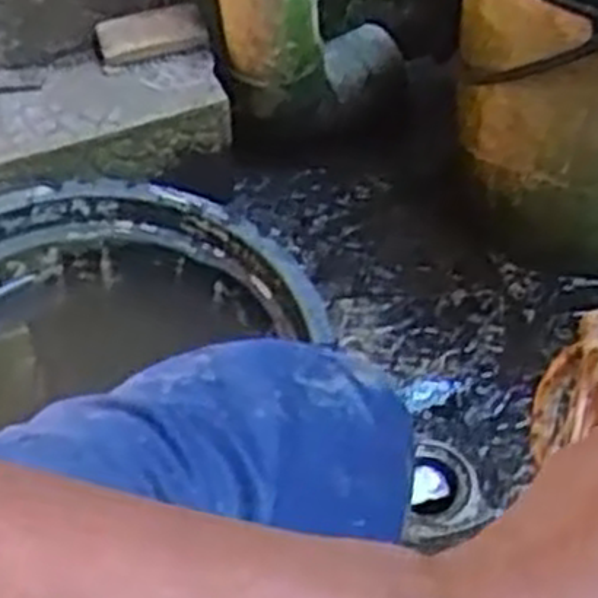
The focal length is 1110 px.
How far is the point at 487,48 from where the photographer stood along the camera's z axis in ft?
2.948

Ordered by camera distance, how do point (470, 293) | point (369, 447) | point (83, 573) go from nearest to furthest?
1. point (83, 573)
2. point (369, 447)
3. point (470, 293)

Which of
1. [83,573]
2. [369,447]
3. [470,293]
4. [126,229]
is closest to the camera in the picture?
[83,573]

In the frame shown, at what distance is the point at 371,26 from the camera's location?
109.4cm

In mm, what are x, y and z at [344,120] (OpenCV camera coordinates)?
(47, -183, 1130)

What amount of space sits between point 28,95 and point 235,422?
655mm

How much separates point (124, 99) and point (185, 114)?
60mm

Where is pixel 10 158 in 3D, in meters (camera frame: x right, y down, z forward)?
(-0.248, -0.122, 0.967)

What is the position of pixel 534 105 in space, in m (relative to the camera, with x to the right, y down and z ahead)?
(0.189, -0.155, 0.882)

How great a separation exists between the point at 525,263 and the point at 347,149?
0.221 m

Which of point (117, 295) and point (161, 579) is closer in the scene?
point (161, 579)

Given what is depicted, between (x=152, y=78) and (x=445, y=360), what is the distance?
372mm

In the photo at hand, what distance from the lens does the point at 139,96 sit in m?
0.996

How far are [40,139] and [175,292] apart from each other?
0.183 m

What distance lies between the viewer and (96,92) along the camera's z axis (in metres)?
1.015

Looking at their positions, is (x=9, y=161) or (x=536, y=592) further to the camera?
(x=9, y=161)

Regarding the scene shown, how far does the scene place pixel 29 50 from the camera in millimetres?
1018

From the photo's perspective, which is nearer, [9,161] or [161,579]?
[161,579]

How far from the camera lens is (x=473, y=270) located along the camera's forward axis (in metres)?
1.054

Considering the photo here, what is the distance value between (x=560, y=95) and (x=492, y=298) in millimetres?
239

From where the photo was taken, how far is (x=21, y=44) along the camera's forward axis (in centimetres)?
101.4

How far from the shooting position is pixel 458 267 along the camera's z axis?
3.465 ft

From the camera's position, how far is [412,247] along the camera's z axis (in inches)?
42.04
